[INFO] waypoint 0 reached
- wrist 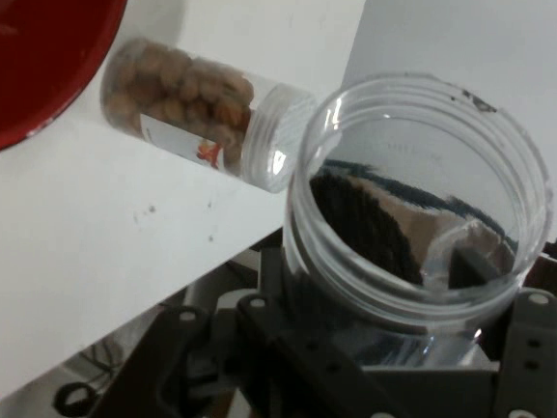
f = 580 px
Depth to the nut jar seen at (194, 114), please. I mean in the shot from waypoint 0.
Around 34.0 cm.
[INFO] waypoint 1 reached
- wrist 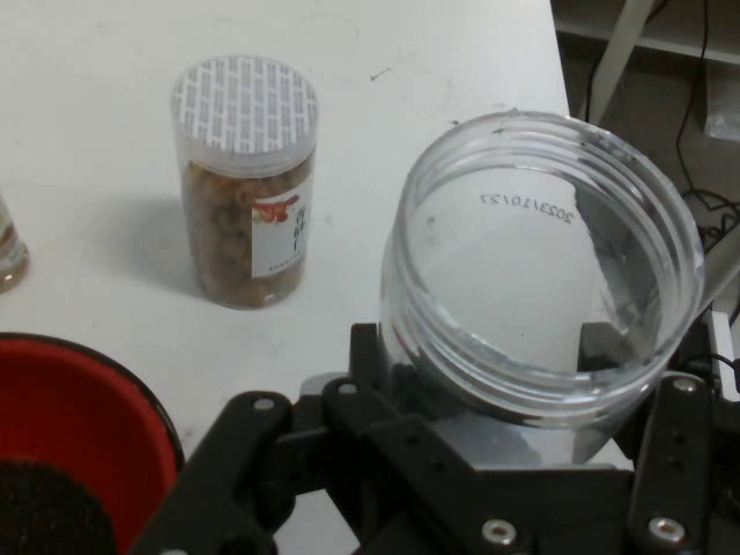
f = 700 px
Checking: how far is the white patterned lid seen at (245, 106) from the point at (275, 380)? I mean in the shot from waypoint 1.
Around 13.8 cm.
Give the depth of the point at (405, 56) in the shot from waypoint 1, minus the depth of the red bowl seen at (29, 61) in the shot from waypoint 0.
28.4 cm.
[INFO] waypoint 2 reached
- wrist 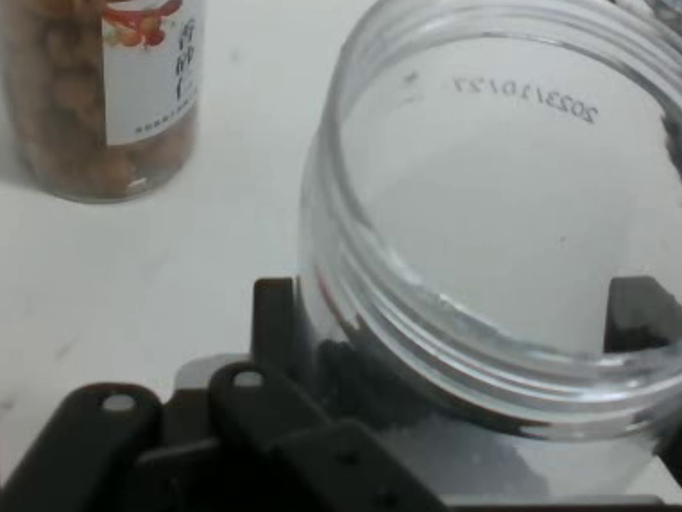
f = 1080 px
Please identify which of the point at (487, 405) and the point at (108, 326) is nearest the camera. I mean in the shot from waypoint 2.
The point at (487, 405).
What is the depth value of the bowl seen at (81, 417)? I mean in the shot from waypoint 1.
Around 29.8 cm.
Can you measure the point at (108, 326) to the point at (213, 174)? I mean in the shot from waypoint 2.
Around 6.7 cm.
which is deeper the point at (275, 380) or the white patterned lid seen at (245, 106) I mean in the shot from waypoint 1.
The point at (275, 380).
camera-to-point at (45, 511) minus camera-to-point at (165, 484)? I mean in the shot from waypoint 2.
Around -2.1 cm.
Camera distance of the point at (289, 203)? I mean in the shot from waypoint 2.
Around 36.2 cm.
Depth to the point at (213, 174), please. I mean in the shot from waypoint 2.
Around 36.4 cm.
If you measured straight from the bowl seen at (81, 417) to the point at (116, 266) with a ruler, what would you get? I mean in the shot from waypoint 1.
Around 11.2 cm.
